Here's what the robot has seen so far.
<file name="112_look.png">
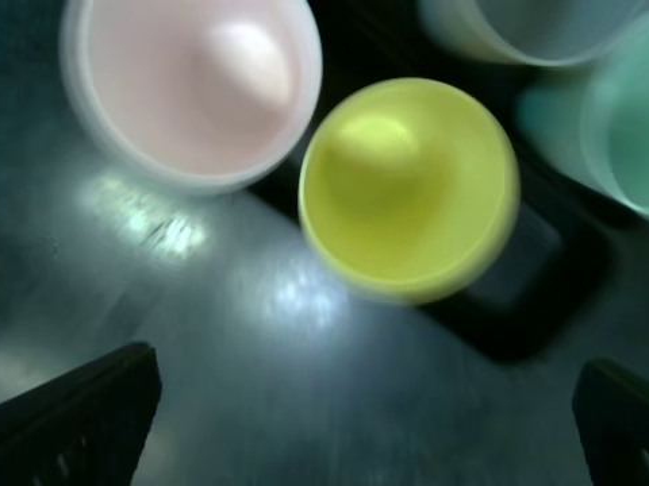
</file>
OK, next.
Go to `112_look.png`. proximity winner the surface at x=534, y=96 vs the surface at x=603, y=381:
The surface at x=603, y=381.
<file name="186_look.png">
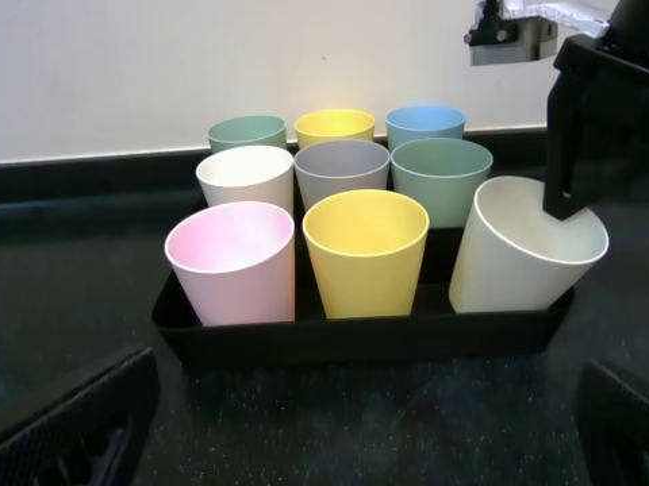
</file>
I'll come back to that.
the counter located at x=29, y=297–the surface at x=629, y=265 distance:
520 mm.
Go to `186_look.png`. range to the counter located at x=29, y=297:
388 mm.
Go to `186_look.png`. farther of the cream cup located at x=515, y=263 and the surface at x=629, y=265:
The surface at x=629, y=265.
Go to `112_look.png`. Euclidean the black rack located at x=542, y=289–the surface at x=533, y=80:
127 mm.
